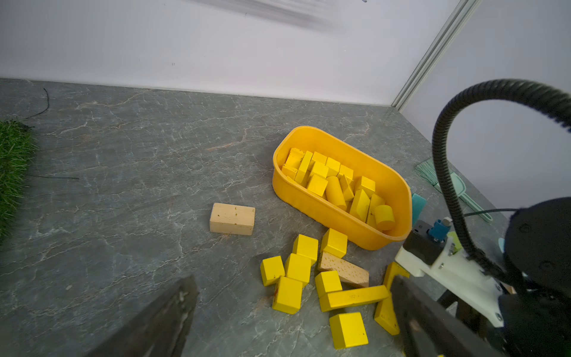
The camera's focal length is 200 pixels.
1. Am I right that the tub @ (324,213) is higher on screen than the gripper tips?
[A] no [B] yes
B
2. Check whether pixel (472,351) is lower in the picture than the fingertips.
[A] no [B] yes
B
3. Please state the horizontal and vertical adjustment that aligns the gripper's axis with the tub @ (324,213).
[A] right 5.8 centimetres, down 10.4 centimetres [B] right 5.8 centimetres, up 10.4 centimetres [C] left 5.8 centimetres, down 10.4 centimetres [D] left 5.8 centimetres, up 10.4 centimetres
A
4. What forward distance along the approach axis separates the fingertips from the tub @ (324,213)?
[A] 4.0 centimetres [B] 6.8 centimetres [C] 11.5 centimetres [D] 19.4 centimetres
D
